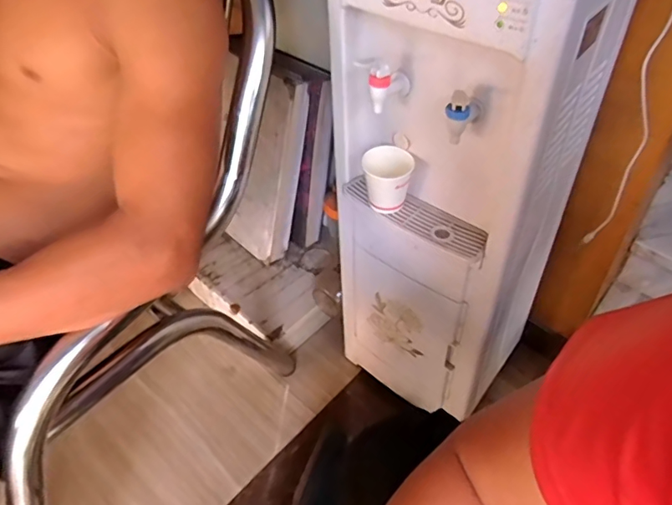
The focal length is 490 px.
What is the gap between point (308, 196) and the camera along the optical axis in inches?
43.91

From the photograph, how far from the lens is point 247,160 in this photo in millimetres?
600

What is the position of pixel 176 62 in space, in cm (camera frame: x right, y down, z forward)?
(-14.6, -17.8, 46.5)

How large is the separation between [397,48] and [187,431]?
813mm

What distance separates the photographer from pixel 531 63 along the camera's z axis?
0.426m

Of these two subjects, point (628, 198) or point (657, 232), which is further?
point (657, 232)

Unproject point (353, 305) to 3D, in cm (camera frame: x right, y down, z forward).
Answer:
(3.5, 9.6, 91.6)

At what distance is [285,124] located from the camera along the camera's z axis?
979mm

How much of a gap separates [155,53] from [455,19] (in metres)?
0.281

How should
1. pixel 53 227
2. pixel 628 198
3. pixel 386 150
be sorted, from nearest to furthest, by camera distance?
pixel 53 227, pixel 386 150, pixel 628 198

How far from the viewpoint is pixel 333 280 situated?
3.338 ft

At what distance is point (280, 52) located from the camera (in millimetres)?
1035

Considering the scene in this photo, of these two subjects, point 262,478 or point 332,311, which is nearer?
point 262,478

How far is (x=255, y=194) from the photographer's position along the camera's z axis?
1.107 metres

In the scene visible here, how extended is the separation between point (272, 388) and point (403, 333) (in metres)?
0.357

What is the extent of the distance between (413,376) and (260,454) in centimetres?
32.2

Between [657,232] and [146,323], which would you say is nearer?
[146,323]

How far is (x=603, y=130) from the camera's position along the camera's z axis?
2.309ft

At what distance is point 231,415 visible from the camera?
1.032 m

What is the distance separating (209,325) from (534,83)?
0.573 meters

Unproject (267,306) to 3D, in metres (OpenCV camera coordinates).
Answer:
(-0.139, 0.111, 1.073)

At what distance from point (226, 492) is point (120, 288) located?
22.93 inches

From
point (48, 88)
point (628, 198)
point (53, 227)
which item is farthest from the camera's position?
point (628, 198)
